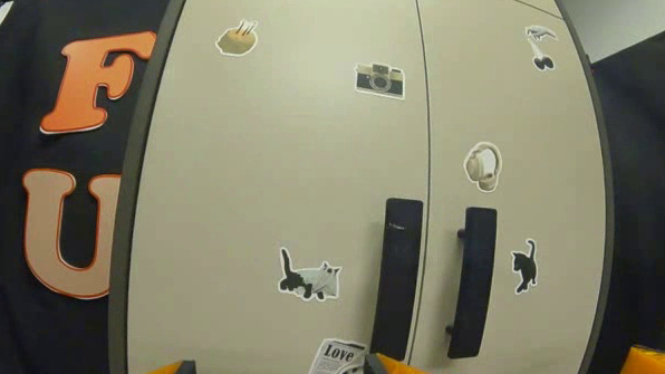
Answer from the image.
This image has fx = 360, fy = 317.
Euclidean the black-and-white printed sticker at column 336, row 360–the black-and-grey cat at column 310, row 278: 9 centimetres.
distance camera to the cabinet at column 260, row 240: 28 centimetres.
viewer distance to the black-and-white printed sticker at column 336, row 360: 27 centimetres.
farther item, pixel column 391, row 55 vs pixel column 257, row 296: Pixel column 391, row 55.
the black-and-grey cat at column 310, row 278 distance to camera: 28 centimetres.
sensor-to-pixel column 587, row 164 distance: 36 centimetres.
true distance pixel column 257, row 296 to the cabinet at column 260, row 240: 5 centimetres.
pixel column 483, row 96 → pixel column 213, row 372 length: 40 centimetres.
